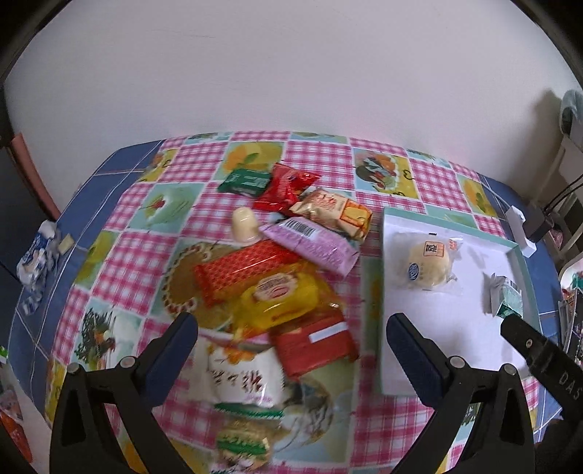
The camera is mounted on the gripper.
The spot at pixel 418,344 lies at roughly 75 millimetres from the camera.
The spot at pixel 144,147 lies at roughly 478 millimetres from the camera.
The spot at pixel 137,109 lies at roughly 403 millimetres from the camera.
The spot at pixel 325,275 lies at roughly 256 millimetres from the camera.
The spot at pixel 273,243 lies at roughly 274 millimetres from the camera.
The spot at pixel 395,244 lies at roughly 277 millimetres from the camera.
